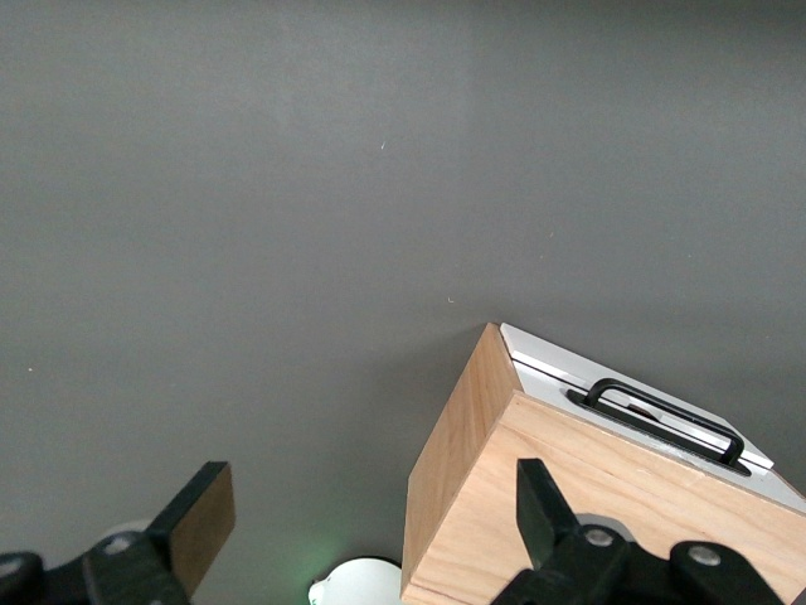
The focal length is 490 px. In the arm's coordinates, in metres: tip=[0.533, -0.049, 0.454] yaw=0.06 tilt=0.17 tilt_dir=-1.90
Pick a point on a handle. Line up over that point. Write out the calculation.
Handle: at (681, 414)
Where the gripper would land: (422, 268)
Error right in the picture ≈ 0.270 m
Error up in the picture ≈ -0.129 m
Picture right, in the arm's axes = (cos(yaw), sin(yaw)) = (cos(0.06), sin(0.06)) = (0.998, 0.060)
Picture up, in the arm's axes = (-sin(yaw), cos(yaw)) = (-0.060, 0.998)
Move = error right * picture right + error up * picture up = 0.270 * (0.998, 0.060) + (-0.129) * (-0.060, 0.998) = (0.277, -0.113) m
Goal = tip + move = (0.533, -0.049) + (0.277, -0.113) = (0.810, -0.162) m
Length of the move = sqrt(0.277^2 + (-0.113)^2) = 0.299 m
Lined up to begin with (within 0.02 m)? 0.299 >= 0.02, so no
